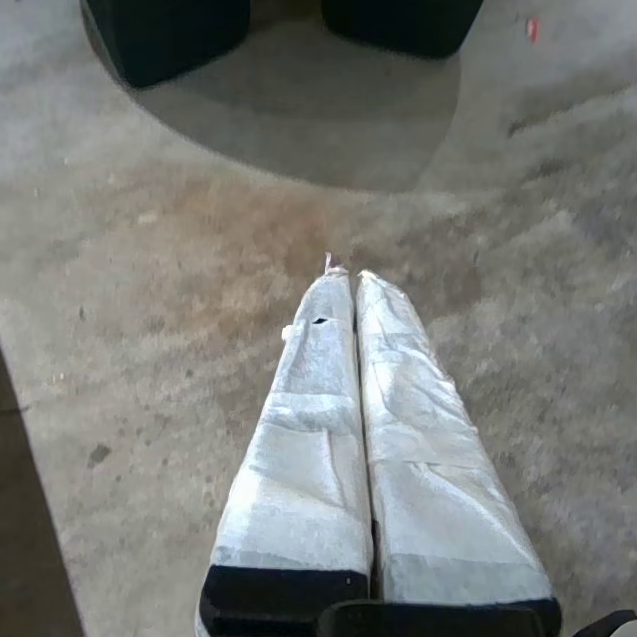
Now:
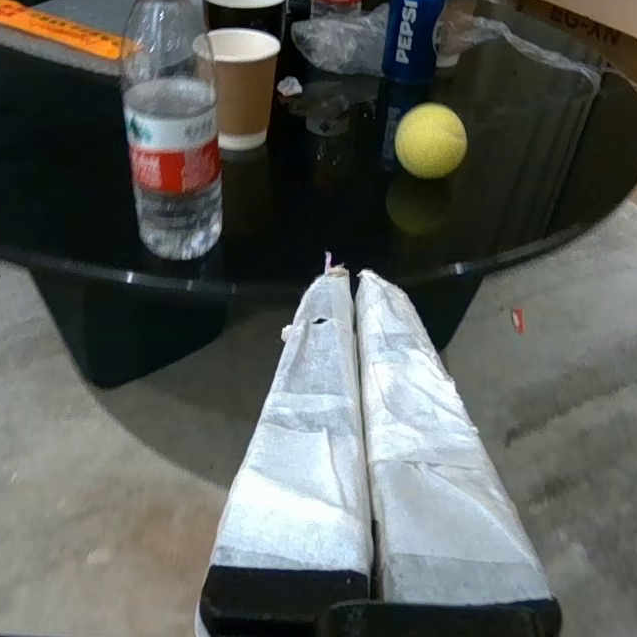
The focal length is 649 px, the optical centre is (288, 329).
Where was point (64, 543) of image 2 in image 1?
[117, 209]
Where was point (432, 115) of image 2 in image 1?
out of view
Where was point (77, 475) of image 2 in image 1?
[122, 158]
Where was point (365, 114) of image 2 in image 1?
out of view
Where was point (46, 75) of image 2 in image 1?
out of view
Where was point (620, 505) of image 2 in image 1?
[607, 182]
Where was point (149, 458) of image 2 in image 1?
[184, 145]
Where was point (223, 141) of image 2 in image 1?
out of view
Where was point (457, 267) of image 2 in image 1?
out of view
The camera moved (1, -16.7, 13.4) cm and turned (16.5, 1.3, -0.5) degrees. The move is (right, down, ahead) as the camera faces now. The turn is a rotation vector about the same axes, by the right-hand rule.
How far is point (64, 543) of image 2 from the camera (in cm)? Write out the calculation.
Match in image 1: (117, 209)
Lens distortion: small
Without the rotation = (117, 209) rotated by (-16.5, -1.3, 0.5) degrees = (103, 396)
Parallax in y = 396 − 543 = -147 px
Pixels from centre = 396 − 329 = 67 px
Depth = (focal length × move down − pixels from centre × move ahead) / parallax = (649 × (-16.7) − 67 × 13.4) / (-147) = (-10838.3 − 897.8) / (-147) = -11736.1 / (-147) = 79.8 cm
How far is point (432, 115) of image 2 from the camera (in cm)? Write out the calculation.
Match in image 1: out of view, so can't triangulate
Depth by eye ≈ 58.4 cm
